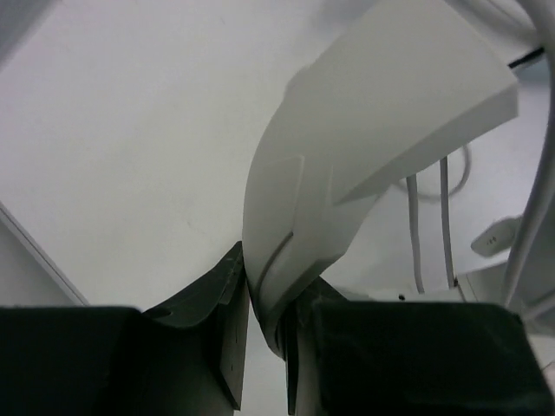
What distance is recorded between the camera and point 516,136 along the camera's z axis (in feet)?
1.19

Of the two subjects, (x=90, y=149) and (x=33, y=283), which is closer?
(x=90, y=149)

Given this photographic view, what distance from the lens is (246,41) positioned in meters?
0.39

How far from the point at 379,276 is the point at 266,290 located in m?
0.32

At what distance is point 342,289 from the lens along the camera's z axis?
0.40 metres

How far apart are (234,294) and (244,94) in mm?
345

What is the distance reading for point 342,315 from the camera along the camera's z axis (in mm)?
34

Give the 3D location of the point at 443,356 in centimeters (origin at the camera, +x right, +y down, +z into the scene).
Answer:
(1.5, 1.3, 3.1)

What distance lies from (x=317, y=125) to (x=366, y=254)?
13.07 inches

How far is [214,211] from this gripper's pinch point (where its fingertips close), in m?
0.28

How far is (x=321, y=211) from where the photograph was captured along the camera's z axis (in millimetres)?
81

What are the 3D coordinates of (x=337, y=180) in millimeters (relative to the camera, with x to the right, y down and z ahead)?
(13, -7, 78)

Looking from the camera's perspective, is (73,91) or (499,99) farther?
(73,91)

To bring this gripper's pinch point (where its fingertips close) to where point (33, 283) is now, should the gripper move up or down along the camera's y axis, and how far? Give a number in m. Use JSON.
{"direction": "down", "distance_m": 0.094}

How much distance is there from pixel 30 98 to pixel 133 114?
0.469ft

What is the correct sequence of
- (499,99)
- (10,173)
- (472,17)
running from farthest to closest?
(10,173), (472,17), (499,99)

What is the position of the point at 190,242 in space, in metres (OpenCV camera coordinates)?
(-0.111, 0.037, 0.422)

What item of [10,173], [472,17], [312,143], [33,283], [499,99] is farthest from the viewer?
[33,283]

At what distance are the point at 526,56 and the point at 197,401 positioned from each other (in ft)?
1.47

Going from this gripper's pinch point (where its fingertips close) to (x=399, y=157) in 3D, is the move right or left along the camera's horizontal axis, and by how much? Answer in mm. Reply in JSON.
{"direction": "right", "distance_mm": 30}

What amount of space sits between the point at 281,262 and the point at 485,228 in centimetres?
36.4

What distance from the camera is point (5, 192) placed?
17.69 inches

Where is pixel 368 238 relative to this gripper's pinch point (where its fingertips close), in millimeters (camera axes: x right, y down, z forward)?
(108, 14, 244)

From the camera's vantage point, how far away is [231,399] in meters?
0.09

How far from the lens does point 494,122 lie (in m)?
0.06

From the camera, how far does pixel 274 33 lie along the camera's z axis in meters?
0.39

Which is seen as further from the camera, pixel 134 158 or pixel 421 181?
pixel 134 158
